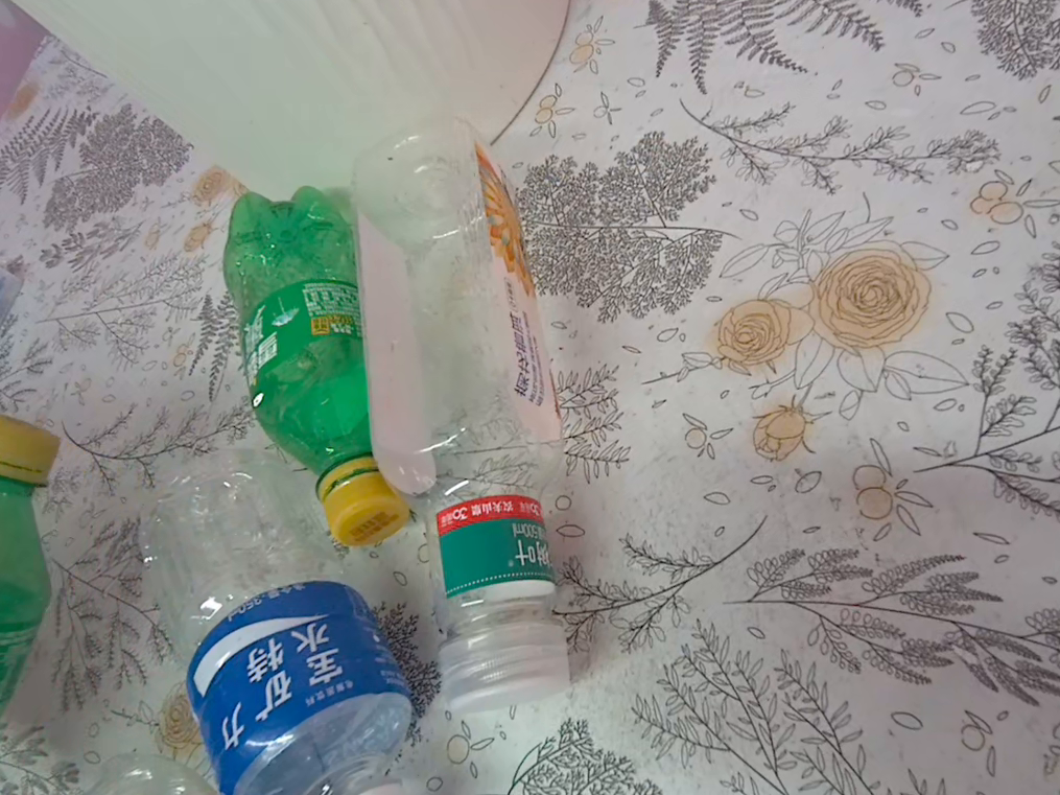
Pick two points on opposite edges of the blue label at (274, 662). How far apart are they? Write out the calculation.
Real size ≈ 4.3 cm
Opposite edges: (242, 606), (306, 718)
Size in the image = √((306 - 242)² + (718 - 606)²) = 129 px
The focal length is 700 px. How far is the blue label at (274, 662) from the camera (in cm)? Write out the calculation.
Distance = focal length × real size / size in the image = 700 × 4.3 / 129 = 23.3 cm
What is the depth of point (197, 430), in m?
0.369
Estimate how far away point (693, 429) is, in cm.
25.9
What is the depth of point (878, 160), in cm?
26.8
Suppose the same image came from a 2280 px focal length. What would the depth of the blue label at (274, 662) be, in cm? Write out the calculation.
Distance = focal length × real size / size in the image = 2280 × 4.3 / 129 = 76.0 cm
